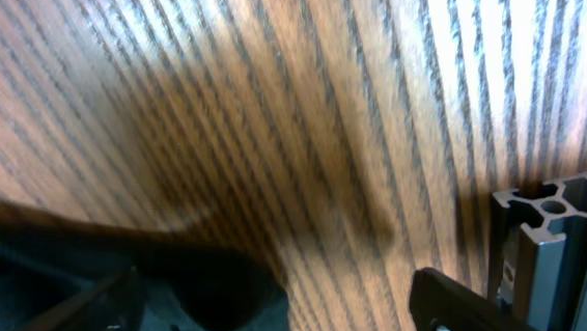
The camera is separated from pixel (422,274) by 0.091 m.
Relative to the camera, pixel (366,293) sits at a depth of 0.118 m.
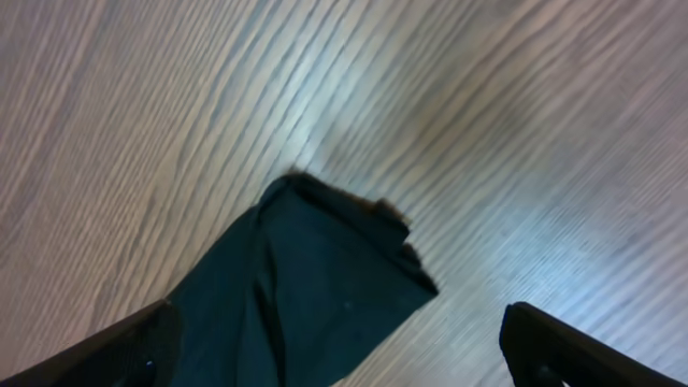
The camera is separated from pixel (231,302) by 0.269 m.
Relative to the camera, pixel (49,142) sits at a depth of 0.259 m.
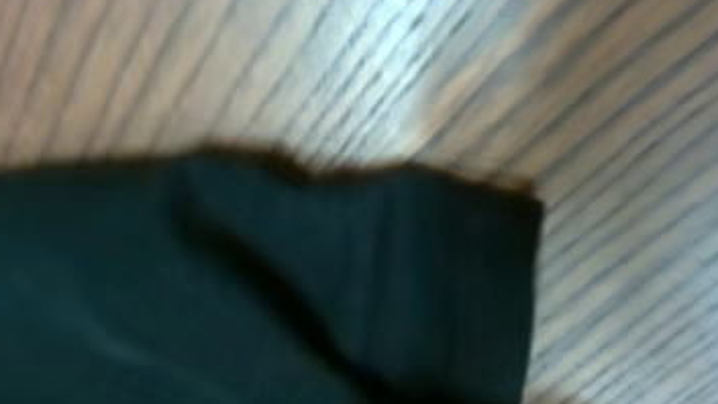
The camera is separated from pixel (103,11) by 0.184 m.
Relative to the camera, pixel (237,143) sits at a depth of 0.189 m.
